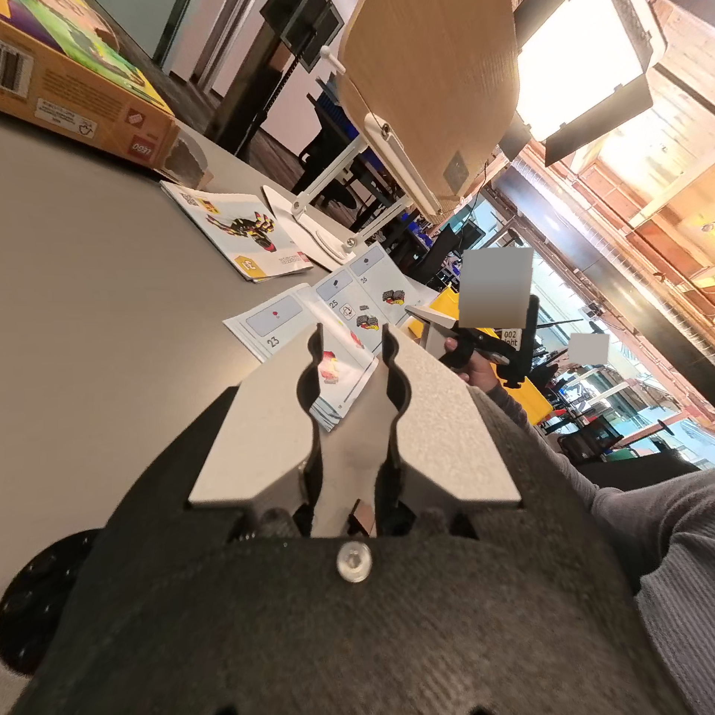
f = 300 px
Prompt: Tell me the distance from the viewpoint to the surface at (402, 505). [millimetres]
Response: 192 millimetres

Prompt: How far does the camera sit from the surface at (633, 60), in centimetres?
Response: 58.7 centimetres

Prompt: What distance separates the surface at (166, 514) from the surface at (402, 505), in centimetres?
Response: 16.1 centimetres

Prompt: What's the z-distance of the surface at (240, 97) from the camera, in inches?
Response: 86.7 inches

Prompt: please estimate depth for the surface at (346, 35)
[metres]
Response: 0.280 metres

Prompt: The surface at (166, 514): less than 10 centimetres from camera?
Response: yes

